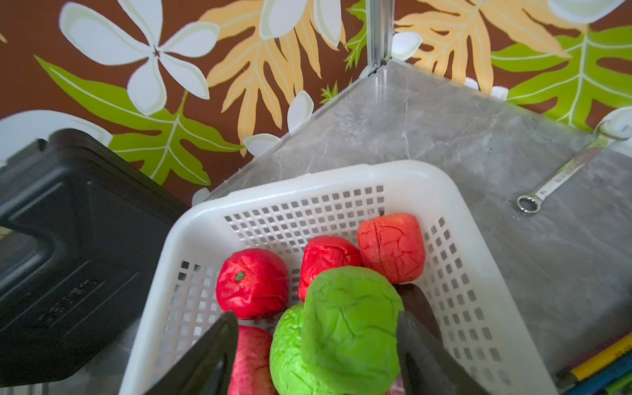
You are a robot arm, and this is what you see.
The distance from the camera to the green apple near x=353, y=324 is 115 mm.
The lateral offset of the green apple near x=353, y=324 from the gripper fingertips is 20 mm right.
